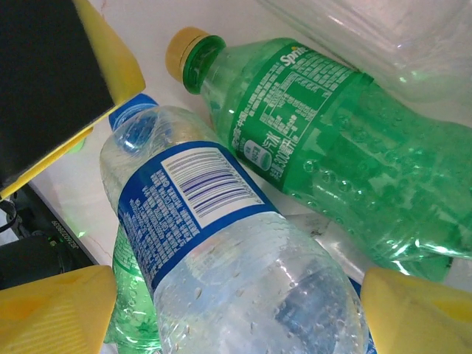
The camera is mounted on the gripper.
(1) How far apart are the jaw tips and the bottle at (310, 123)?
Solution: Approx. 6.0 cm
